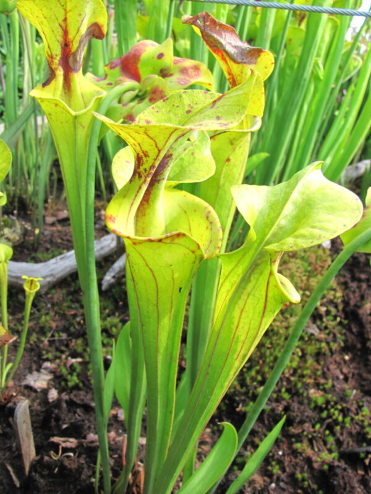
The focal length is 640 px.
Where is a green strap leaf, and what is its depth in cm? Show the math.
Pixel: (123, 368)
Edge pixels: (124, 415), (128, 322)
Size in the image = √((128 - 124)² + (415 - 322)²) = 93 px
Real size ≈ 10.0 cm
Distance = focal length × real size / size in the image = 640 × 10.0 / 93 = 68.8 cm
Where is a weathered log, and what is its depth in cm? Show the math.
Pixel: (57, 264)
Edge pixels: (8, 281), (118, 244)
Size in the image = √((118 - 8)² + (281 - 244)²) = 116 px
Real size ≈ 18.7 cm
Distance = focal length × real size / size in the image = 640 × 18.7 / 116 = 103.2 cm
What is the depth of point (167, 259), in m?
0.518
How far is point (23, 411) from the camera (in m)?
0.716
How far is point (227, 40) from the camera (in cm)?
54.7
